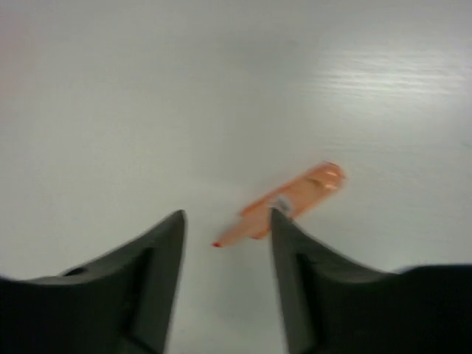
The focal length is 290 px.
the orange marker lateral side vs the fingertips: right
the orange marker approach depth from the gripper tips: 1.9in
